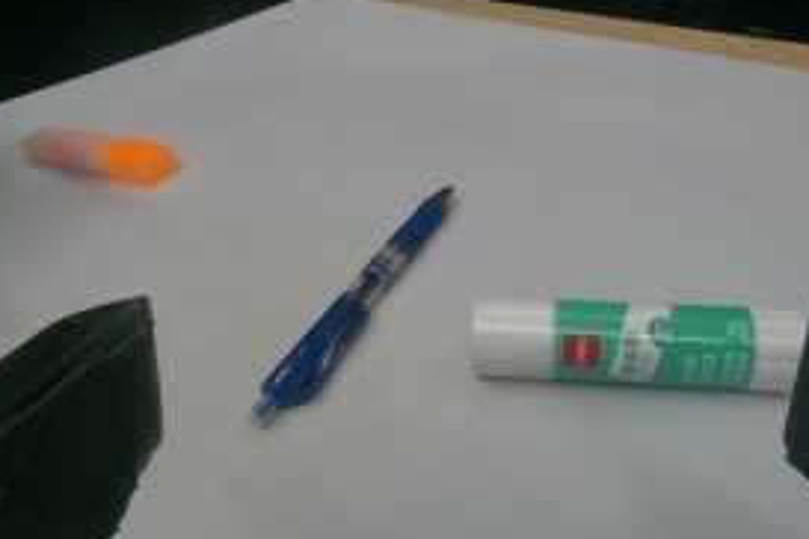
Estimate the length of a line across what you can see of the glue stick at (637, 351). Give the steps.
Actual span ≈ 2.4 cm
Opposite edges: (636, 383), (639, 303)
Span in pixels = √((639 − 636)² + (383 − 303)²) = 80 px
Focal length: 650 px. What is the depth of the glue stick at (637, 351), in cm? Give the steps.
Depth = focal length × actual span / span in pixels = 650 × 2.4 / 80 = 19.5 cm
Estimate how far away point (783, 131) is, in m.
0.32
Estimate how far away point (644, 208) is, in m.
0.28
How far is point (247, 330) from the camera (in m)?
0.25
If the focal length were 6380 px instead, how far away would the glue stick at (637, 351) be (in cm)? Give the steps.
Depth = focal length × actual span / span in pixels = 6380 × 2.4 / 80 = 191.4 cm
